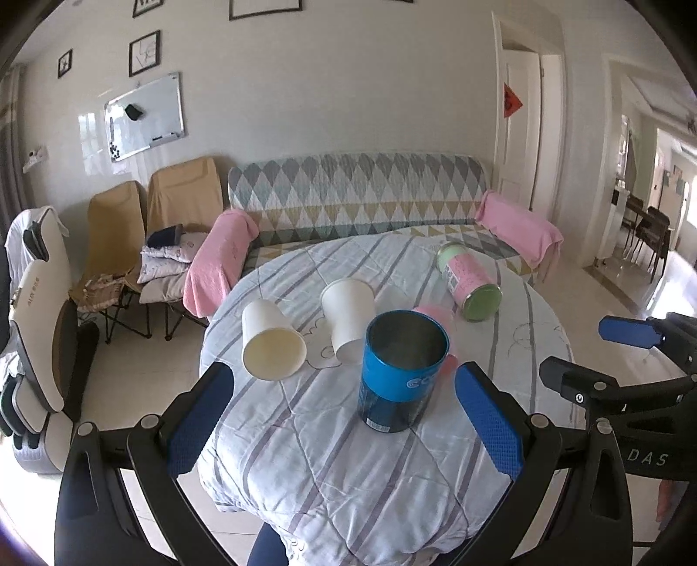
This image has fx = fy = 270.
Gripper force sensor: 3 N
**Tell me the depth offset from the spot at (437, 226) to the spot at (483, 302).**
Approx. -1169 millimeters.

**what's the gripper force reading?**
The gripper force sensor reads 3 N.

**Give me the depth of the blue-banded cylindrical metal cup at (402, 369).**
Approx. 176 millimeters.

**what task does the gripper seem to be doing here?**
It looks like it's handling or sorting the cups and containers on the table.

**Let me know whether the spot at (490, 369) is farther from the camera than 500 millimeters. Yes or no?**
No.

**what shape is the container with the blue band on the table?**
It's a cylinder with an open top.

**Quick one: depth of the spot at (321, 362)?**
Approx. 313 millimeters.

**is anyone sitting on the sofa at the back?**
No, it's empty.

